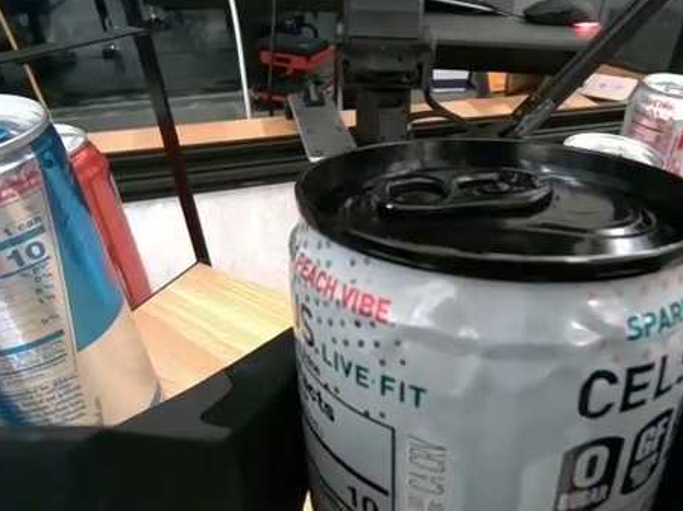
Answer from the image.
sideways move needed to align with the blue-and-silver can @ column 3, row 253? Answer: 11.9 centimetres to the left
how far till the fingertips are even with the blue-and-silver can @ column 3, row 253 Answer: 2.4 centimetres
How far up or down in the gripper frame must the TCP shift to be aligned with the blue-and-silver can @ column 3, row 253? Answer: 0.8 centimetres up
